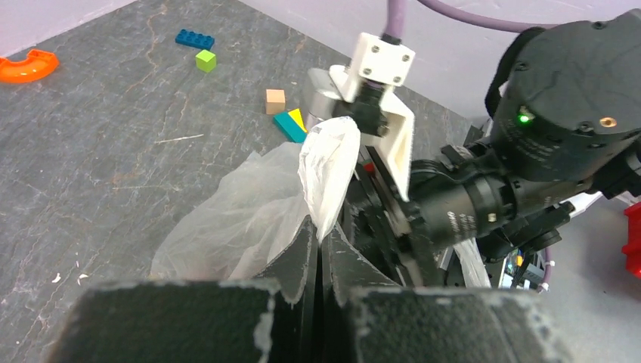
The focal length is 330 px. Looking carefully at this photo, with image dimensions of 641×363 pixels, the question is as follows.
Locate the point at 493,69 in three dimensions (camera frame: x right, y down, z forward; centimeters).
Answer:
(31.3, -21.0, 60.5)

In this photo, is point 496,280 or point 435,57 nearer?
point 496,280

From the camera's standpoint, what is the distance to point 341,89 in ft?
0.492

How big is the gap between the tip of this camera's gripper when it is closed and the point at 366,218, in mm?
49

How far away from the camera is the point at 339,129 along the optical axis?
12.8 centimetres

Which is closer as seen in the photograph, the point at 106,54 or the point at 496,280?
the point at 496,280

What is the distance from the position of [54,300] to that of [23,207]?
0.428 feet

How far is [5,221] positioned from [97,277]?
13.2 cm

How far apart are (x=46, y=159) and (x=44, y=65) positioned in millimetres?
176

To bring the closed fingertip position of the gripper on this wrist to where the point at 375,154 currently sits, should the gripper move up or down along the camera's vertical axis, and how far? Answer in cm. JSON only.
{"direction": "up", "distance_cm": 3.5}

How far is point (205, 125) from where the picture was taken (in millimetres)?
513

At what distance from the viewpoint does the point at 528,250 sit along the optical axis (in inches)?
15.97

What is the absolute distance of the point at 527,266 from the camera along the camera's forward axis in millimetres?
483

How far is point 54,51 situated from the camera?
537 mm

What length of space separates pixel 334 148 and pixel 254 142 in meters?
0.407

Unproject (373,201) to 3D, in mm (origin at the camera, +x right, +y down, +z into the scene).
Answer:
(26, 10, 183)

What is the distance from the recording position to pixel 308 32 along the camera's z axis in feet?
2.335

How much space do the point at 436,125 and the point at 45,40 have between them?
69.8 centimetres

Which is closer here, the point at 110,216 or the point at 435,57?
the point at 110,216

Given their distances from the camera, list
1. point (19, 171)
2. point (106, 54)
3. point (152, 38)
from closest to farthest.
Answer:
1. point (19, 171)
2. point (106, 54)
3. point (152, 38)

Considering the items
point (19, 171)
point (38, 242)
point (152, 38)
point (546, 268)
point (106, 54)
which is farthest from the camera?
point (152, 38)

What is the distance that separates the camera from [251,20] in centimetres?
69.0

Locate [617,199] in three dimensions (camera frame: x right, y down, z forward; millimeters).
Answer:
(541, 30, 601)

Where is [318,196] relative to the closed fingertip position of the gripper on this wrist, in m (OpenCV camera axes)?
(-0.001, -0.013, -0.025)

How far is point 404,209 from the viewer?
0.561ft

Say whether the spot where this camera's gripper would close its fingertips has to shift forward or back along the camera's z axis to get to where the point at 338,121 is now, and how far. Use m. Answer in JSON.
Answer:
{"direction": "back", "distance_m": 0.021}
